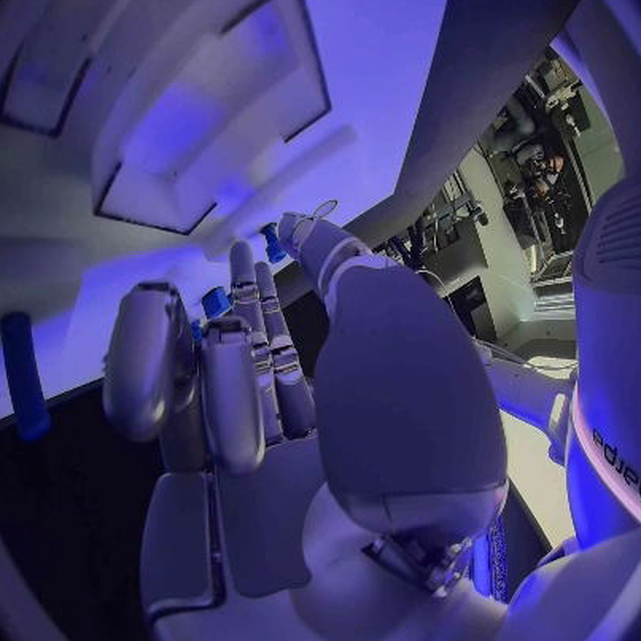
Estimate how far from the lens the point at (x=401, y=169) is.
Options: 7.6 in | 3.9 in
7.6 in

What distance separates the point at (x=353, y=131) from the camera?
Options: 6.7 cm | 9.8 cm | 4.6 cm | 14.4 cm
9.8 cm

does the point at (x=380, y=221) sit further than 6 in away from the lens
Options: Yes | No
Yes

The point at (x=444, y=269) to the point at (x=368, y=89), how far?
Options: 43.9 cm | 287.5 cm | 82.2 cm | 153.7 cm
153.7 cm

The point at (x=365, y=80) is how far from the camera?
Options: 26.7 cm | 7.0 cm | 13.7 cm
7.0 cm

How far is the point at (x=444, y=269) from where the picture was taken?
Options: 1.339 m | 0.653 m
1.339 m

